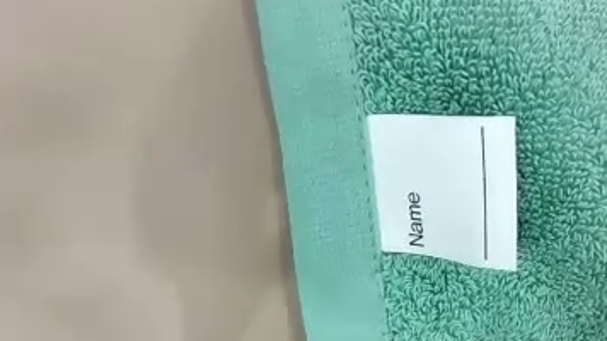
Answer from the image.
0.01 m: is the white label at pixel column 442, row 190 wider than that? yes
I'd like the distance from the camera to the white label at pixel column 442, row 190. 0.130 m
